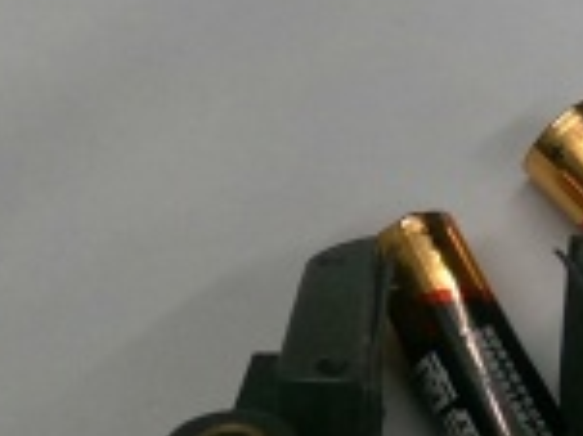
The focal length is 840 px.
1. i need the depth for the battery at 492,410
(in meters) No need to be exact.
approximately 0.09 m
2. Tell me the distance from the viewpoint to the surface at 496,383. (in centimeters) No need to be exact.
approximately 9 cm
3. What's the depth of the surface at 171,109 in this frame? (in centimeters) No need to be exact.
approximately 13 cm
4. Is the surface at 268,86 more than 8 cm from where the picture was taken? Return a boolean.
true
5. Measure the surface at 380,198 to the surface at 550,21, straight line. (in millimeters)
approximately 44 mm
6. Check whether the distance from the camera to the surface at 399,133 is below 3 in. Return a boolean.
false
